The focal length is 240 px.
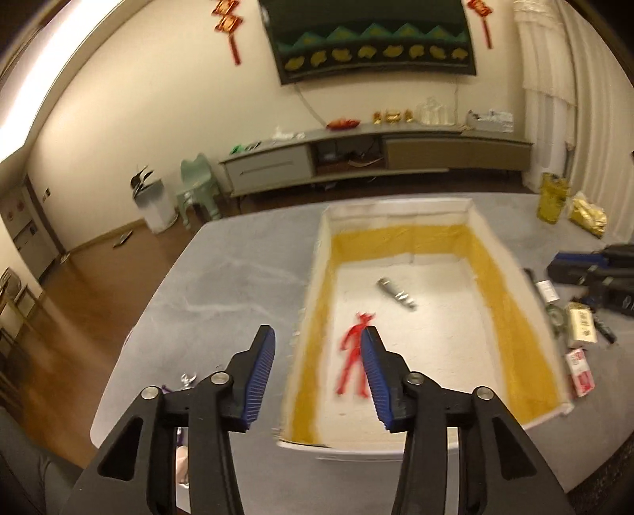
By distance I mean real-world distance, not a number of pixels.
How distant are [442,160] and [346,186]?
0.751m

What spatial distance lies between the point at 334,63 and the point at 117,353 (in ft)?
7.318

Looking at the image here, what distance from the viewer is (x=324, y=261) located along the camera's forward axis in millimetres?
313

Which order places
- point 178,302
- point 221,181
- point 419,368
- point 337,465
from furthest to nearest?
point 221,181, point 178,302, point 419,368, point 337,465

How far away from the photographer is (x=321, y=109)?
1512 mm

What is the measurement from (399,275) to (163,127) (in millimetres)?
2316

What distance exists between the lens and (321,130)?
1.532 meters

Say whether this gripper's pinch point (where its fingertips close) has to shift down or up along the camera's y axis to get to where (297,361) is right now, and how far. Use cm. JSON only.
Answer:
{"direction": "down", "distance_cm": 4.6}

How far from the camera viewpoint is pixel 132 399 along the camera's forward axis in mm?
280

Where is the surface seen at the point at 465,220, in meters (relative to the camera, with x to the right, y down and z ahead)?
(0.218, -0.070, 0.305)

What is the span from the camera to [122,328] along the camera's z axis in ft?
3.669

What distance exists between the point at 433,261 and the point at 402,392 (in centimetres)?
34.4

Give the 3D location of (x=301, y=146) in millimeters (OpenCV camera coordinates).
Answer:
(-100, -776, 1410)

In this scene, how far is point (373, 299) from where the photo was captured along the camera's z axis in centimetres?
35.4

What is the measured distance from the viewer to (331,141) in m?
1.669

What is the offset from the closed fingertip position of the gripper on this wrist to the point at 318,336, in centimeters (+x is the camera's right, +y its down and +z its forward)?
(0.2, 4.5, 14.5)

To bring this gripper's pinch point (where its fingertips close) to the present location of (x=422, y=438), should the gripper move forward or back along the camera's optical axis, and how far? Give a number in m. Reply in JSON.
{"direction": "back", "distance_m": 0.081}

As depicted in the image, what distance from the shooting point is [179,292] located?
0.468 meters

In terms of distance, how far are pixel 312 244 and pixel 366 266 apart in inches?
5.52

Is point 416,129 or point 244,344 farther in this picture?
point 416,129

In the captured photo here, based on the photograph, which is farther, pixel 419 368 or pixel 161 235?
pixel 161 235

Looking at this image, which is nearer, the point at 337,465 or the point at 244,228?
the point at 337,465

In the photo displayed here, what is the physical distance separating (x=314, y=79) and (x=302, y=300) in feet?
5.549

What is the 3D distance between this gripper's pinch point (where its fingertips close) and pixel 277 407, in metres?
0.192

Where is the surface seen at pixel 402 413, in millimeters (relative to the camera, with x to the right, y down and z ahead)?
(27, 45, 63)

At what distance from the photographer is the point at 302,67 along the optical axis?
1217 millimetres

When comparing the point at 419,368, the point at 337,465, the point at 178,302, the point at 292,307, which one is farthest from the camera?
the point at 178,302
